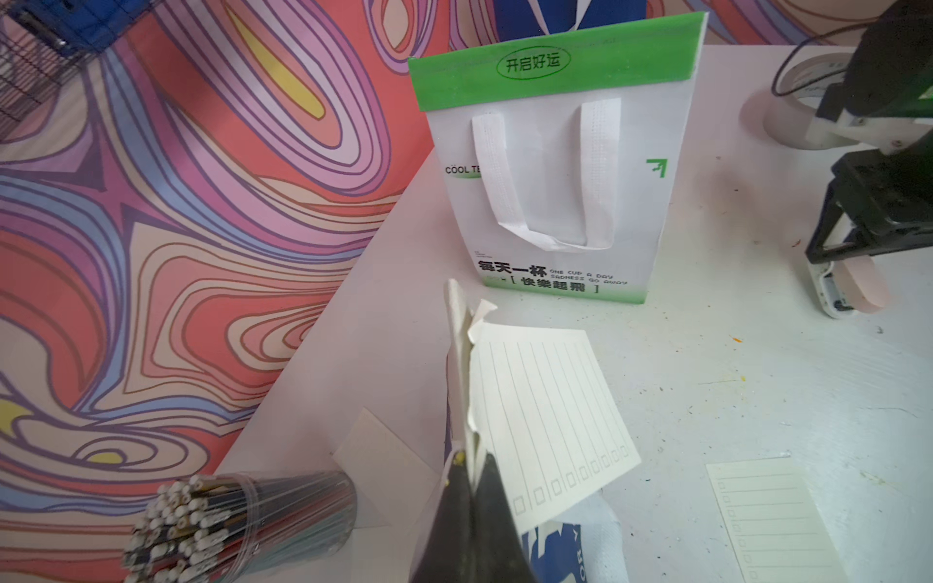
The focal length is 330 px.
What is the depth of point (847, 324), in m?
0.316
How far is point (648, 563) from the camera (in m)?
0.292
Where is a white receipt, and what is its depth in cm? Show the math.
Location: (785, 551)
Opposite edges: (730, 539), (816, 509)
Apparent span = √((816 - 730)² + (539 - 509)²) = 91 px
Real span ≈ 7.3 cm
Depth = focal length × real span / apparent span = 330 × 7.3 / 91 = 26.5 cm
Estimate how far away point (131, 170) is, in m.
0.339
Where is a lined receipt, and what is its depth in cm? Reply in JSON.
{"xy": [545, 420], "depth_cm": 13.3}
